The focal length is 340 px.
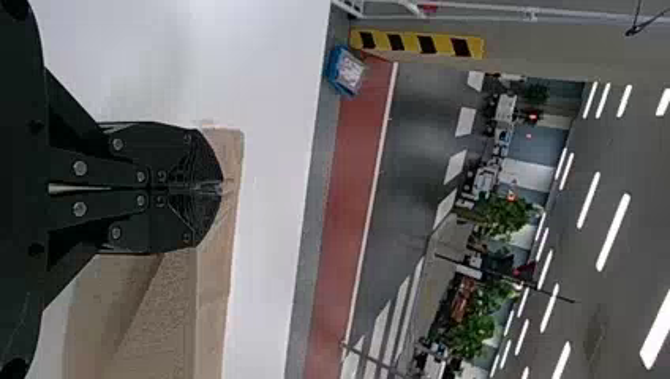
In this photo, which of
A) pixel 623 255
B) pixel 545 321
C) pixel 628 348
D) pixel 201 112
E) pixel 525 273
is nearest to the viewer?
pixel 201 112

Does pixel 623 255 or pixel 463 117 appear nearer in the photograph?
pixel 623 255

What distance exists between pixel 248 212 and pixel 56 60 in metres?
0.27

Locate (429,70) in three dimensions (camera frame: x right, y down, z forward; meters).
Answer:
(1.081, -1.359, 3.933)

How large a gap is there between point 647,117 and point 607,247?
212.9cm

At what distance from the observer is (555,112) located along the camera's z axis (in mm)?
12826

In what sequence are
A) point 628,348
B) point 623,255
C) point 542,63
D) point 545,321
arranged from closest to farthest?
point 542,63, point 628,348, point 623,255, point 545,321

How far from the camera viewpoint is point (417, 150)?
4394 mm

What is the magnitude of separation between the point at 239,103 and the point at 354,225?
278.3cm

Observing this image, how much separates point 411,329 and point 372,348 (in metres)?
2.86

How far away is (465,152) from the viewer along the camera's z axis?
8.13 m

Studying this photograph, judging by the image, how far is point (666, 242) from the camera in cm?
360.5

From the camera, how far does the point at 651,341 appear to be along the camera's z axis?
325.7 centimetres

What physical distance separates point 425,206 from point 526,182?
10164 millimetres

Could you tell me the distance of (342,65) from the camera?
6.564 ft

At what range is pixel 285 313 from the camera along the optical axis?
0.63 m

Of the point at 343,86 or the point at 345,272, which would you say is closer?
the point at 343,86

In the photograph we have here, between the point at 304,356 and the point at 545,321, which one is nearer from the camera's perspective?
the point at 304,356

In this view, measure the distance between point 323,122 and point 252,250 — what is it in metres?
1.74

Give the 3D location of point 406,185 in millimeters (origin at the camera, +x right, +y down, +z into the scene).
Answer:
(910, -31, 4353)

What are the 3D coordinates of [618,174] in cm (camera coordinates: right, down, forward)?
(489.7, -23.4, 585.1)

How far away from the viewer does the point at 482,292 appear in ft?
40.76

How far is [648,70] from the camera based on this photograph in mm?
1610
